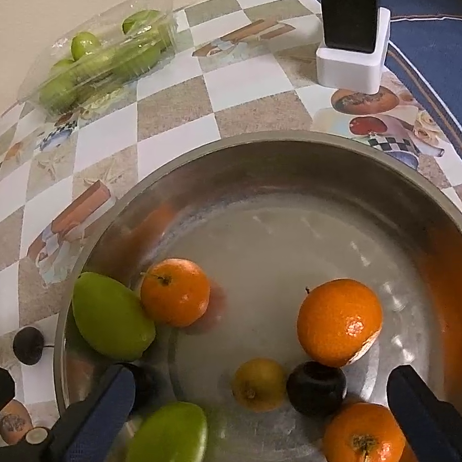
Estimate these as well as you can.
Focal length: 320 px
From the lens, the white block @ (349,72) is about 19 cm away.
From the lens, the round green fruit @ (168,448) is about 13 cm away.
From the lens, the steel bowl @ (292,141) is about 16 cm away.
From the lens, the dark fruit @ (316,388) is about 13 cm away.
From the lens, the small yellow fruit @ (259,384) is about 14 cm away.
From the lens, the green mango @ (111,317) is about 15 cm away.
